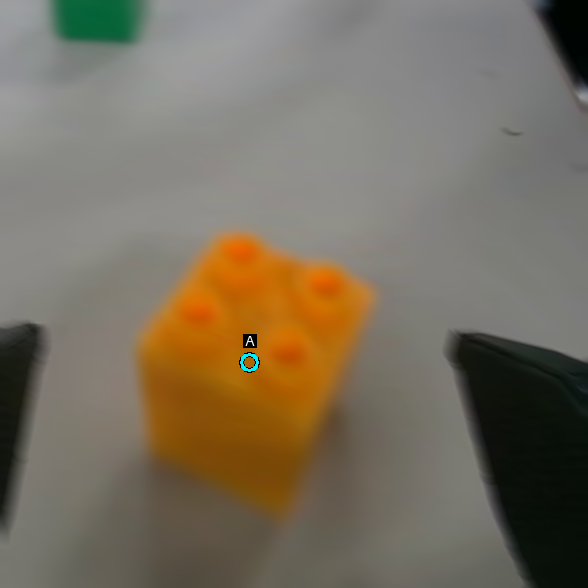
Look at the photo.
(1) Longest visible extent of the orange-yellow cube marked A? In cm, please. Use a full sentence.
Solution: Judging from the image, the orange-yellow cube marked A is about 5.0 centimetres long.
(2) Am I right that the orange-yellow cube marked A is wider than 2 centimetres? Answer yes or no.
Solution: Yes
